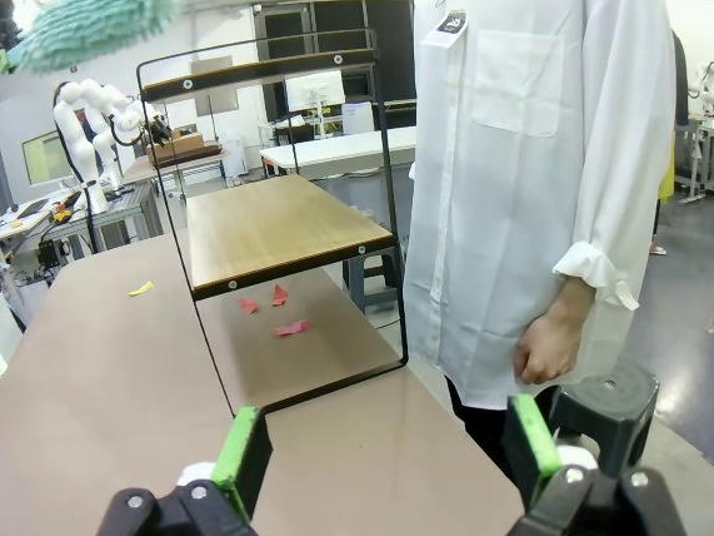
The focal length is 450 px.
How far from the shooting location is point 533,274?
0.526 meters

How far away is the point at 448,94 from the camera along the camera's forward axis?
0.548m

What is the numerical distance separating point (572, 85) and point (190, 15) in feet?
20.001

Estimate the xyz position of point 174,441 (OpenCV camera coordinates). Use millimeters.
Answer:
(-198, 185, 433)

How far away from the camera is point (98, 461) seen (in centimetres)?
40.5

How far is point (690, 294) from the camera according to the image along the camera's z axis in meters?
1.945

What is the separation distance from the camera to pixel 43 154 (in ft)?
8.599

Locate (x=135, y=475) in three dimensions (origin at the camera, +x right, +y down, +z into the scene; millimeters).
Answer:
(-227, 209, 387)

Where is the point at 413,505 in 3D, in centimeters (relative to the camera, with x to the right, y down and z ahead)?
(4.6, 19.7, 33.6)

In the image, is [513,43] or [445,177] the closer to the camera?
[513,43]

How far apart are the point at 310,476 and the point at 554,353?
292mm

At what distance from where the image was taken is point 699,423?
1.200 metres

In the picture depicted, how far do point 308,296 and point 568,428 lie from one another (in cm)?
75.8

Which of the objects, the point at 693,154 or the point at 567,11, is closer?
the point at 567,11

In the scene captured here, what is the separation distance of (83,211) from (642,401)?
8.461 feet

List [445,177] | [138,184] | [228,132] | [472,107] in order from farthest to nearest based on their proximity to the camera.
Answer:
[228,132] > [138,184] > [445,177] > [472,107]

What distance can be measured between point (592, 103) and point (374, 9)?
671.5 centimetres

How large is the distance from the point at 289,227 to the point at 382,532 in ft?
1.110

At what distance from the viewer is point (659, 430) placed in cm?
123.2

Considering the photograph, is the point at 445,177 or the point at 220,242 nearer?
the point at 220,242

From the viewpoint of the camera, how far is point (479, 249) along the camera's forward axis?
0.570 metres

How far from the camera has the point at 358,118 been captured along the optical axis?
5.745 metres

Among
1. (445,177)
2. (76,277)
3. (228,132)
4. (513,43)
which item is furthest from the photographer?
(228,132)
